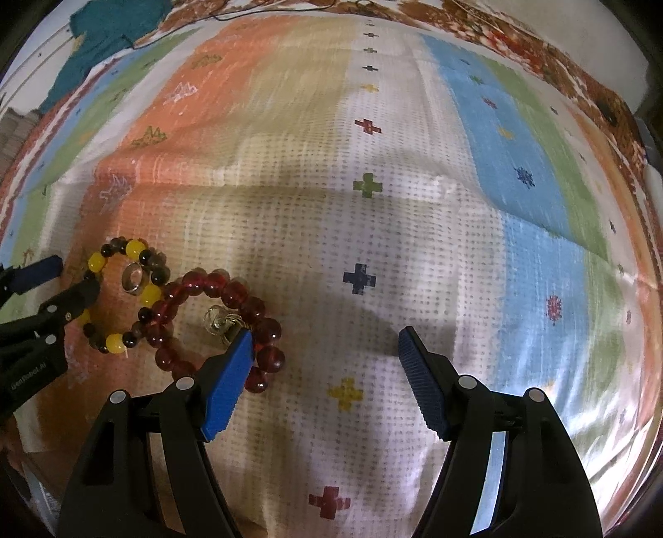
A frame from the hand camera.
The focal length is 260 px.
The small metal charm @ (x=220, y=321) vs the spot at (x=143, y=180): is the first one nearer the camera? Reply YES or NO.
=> YES.
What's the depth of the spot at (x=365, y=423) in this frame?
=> About 101 millimeters.
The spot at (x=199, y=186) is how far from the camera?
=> About 140 millimeters.
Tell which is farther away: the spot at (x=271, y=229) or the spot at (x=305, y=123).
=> The spot at (x=305, y=123).
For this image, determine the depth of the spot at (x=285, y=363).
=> About 111 millimeters.
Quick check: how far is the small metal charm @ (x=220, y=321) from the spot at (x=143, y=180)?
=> About 125 millimeters.
